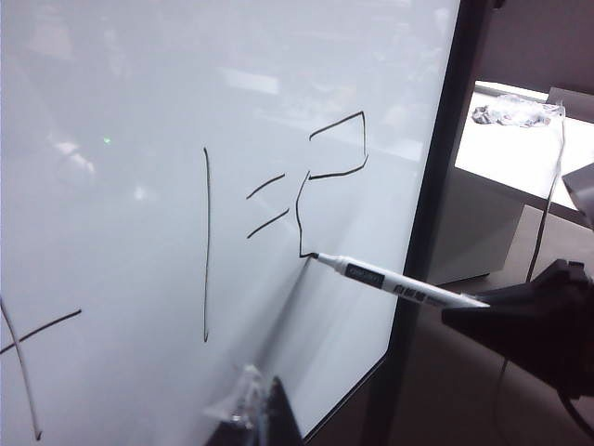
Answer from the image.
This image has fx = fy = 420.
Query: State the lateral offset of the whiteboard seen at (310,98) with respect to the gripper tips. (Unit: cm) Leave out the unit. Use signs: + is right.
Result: 1.1
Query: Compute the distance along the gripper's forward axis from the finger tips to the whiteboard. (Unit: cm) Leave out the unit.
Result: 19.9
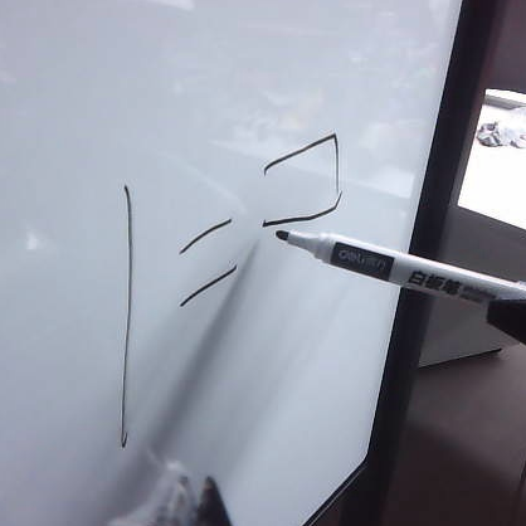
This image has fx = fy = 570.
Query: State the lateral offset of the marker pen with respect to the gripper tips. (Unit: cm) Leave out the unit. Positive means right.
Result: 8.2
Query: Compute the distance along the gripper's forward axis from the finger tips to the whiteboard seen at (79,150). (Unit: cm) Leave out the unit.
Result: 12.3
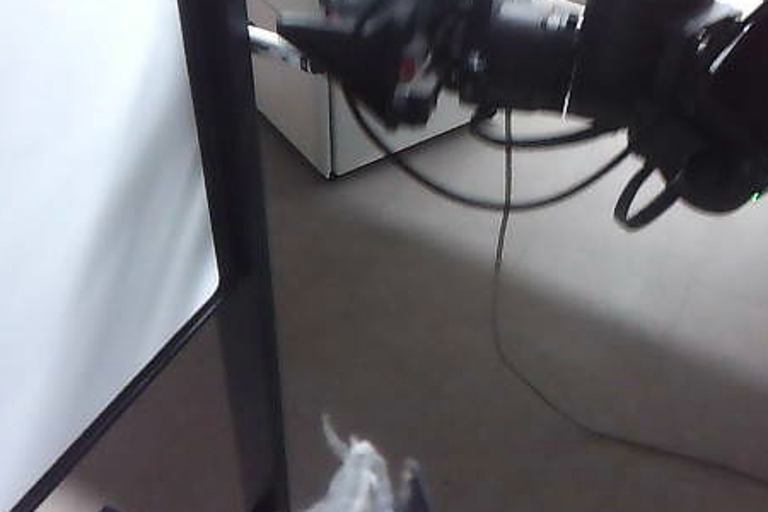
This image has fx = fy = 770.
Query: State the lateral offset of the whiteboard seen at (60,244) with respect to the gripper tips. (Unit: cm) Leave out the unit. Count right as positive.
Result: -19.2
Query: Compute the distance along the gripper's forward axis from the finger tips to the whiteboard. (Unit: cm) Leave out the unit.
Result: 25.4
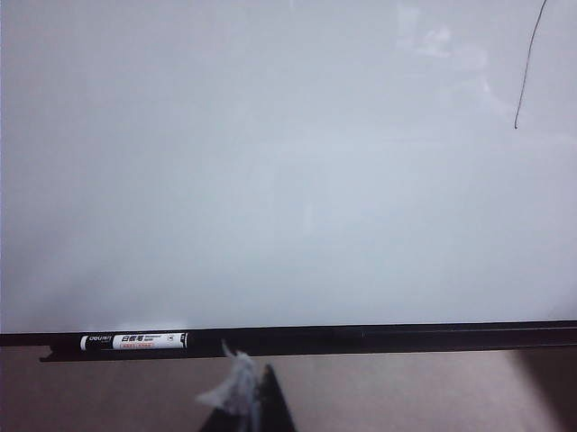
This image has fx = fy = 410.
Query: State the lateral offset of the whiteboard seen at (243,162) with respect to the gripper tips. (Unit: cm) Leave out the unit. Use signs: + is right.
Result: -4.3
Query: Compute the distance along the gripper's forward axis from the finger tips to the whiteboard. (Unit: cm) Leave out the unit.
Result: 29.7
